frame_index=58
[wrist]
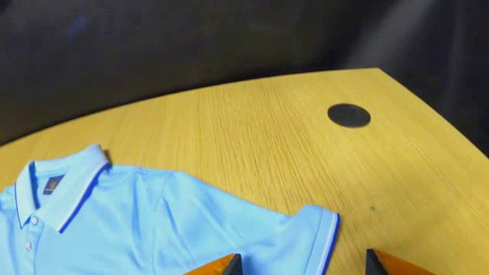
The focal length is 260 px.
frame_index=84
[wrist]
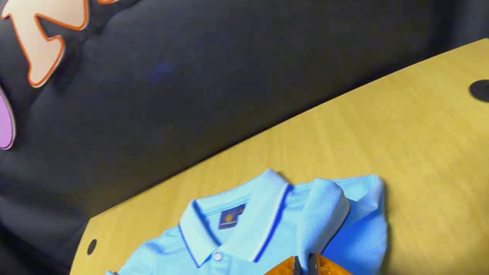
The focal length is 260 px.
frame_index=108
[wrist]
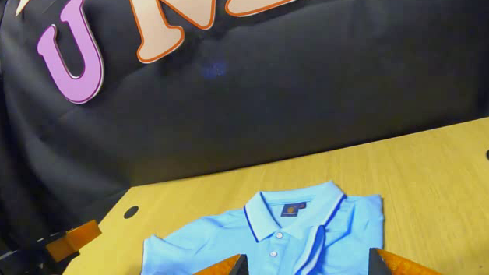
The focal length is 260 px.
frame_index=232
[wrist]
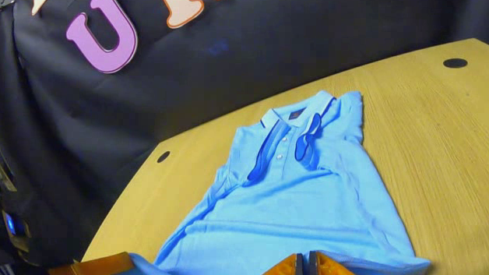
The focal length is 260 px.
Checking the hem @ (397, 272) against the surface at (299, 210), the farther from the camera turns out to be the surface at (299, 210).
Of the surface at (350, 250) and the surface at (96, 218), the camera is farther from the surface at (96, 218).
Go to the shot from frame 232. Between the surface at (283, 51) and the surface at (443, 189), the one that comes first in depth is the surface at (443, 189).
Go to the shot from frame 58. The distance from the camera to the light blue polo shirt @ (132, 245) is 17 cm.
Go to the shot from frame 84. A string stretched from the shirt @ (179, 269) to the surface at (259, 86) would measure 30 cm.
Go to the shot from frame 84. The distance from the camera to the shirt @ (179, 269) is 26 cm.
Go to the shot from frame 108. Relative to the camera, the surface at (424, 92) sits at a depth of 37 cm.
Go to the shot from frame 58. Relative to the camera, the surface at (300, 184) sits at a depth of 20 cm.
